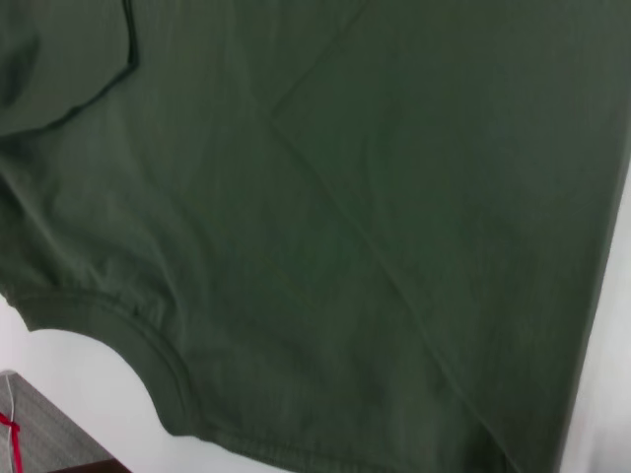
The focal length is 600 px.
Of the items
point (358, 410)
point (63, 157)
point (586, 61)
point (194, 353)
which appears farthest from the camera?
point (63, 157)

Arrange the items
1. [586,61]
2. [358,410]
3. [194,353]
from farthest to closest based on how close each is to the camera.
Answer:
1. [194,353]
2. [358,410]
3. [586,61]

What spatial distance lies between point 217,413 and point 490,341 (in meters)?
0.160

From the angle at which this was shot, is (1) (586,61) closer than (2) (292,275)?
Yes

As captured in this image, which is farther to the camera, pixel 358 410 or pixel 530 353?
pixel 358 410

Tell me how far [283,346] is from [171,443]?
104 mm

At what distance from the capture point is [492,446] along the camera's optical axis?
23.5 cm

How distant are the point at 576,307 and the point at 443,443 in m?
0.078

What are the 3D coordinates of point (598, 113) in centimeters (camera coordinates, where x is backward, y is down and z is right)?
(-20.6, -4.2, 9.5)

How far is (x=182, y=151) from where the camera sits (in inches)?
13.61

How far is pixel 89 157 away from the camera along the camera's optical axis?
404 millimetres

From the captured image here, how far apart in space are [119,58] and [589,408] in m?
0.333

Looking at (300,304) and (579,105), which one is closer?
(579,105)

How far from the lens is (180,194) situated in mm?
346

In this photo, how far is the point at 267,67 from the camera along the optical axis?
30.5 centimetres

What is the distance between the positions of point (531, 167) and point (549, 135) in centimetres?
1.2

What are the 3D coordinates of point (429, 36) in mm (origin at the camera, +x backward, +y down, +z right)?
(-247, -83, 44)

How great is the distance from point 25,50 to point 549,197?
1.361 ft

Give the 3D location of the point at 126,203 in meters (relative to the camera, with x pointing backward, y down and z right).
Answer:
(-0.376, -0.022, -0.122)

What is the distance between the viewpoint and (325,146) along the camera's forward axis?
28.0cm

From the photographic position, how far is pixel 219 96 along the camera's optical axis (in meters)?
0.327

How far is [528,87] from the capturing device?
22.1 cm

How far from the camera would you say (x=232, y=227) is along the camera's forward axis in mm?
320
